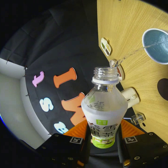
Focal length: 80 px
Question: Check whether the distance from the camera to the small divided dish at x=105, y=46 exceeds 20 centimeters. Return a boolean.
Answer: true

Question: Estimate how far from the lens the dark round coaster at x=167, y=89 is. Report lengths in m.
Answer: 0.154 meters

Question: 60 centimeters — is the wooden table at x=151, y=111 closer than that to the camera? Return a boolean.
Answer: true

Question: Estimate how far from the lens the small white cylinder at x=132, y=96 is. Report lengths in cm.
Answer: 39.3 centimeters

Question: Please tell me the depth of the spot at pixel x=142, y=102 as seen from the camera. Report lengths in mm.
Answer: 394 millimeters

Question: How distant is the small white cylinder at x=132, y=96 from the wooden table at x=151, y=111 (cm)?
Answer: 18.4 centimeters

